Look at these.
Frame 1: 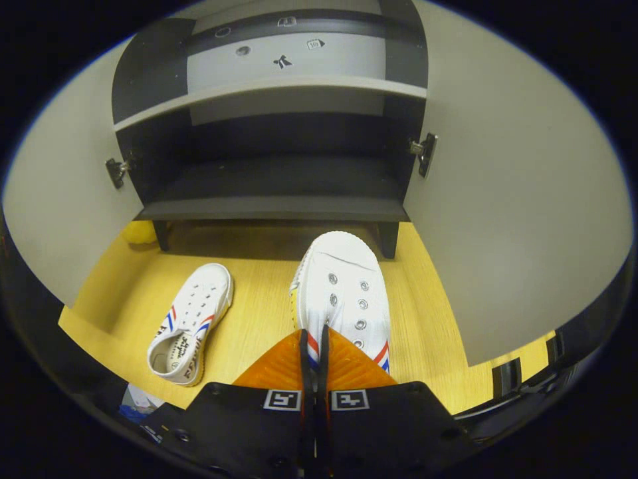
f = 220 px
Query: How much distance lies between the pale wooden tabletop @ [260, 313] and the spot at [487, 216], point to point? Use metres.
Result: 0.315 m
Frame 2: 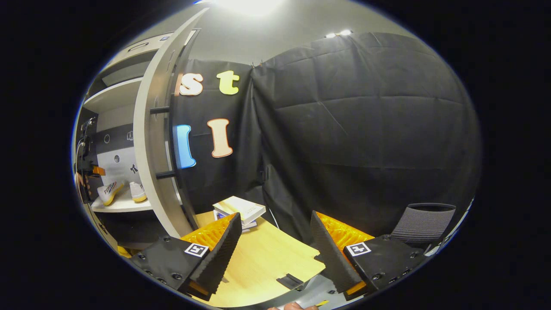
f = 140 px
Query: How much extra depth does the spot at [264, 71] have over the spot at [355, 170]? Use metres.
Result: 0.308 m
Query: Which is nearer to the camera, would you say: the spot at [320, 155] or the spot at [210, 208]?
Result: the spot at [320, 155]
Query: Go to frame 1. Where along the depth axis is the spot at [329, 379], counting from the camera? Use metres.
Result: 0.083 m
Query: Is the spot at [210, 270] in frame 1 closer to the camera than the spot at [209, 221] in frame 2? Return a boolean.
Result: true
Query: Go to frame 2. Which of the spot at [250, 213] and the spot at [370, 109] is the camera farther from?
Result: the spot at [250, 213]
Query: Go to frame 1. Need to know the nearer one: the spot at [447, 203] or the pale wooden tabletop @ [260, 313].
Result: the spot at [447, 203]
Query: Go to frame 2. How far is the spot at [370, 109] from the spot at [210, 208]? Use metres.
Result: 1.148 m
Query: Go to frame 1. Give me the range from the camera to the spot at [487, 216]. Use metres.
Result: 0.127 m
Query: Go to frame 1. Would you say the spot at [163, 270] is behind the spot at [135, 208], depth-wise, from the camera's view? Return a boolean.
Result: true
